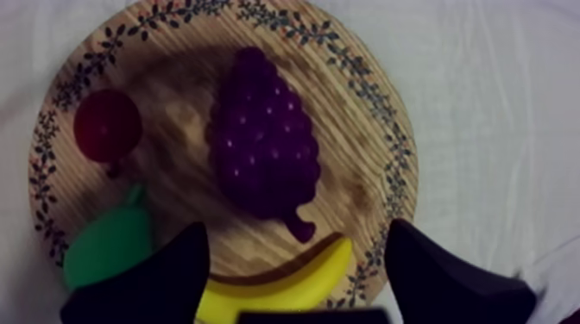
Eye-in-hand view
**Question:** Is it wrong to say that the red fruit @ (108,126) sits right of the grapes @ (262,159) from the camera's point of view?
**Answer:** yes

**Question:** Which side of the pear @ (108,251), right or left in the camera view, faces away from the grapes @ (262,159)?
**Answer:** left

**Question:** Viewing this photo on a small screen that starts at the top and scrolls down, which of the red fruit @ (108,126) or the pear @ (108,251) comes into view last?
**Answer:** the pear

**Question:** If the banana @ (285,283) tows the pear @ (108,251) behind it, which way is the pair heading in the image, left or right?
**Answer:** right

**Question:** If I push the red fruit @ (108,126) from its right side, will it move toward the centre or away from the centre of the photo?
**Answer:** away from the centre

